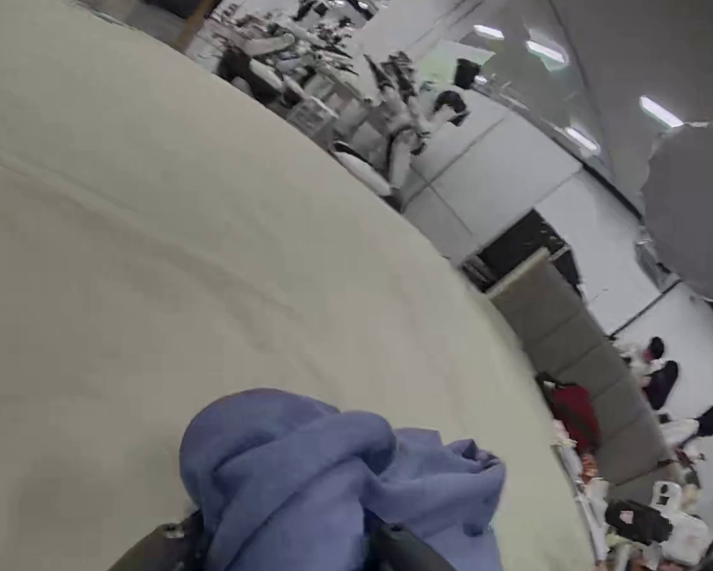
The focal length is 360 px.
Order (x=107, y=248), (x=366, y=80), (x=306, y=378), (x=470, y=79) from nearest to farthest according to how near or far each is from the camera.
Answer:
(x=107, y=248) → (x=306, y=378) → (x=470, y=79) → (x=366, y=80)

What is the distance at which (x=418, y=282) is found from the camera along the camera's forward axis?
659 millimetres

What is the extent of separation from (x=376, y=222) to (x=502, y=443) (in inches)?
19.08

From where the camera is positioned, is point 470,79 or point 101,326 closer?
point 101,326

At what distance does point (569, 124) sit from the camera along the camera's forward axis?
7.754 meters

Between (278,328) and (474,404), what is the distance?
33.4 centimetres

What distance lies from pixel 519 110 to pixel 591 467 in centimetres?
1016.1

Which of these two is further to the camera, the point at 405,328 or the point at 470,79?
the point at 470,79

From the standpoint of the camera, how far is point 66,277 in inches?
5.20

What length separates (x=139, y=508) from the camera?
0.091 metres

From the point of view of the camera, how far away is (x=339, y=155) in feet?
8.532

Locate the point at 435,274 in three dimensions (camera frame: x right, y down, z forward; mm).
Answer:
(199, -32, 905)

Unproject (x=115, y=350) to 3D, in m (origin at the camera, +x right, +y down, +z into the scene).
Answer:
(-0.102, 0.025, 0.129)

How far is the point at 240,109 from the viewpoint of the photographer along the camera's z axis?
63.4 centimetres

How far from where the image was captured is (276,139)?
64.5 cm

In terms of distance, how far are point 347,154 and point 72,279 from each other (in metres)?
2.683

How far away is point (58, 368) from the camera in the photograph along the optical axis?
10.2 cm

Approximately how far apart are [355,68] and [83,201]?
4.515 m

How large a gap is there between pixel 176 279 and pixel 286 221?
0.198 meters

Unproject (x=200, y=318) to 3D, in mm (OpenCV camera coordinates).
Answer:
(-85, 17, 185)

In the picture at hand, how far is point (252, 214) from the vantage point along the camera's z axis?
32.9 centimetres

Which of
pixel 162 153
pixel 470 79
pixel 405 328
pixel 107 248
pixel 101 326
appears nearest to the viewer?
pixel 101 326

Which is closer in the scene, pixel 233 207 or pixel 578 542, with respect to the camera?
pixel 233 207
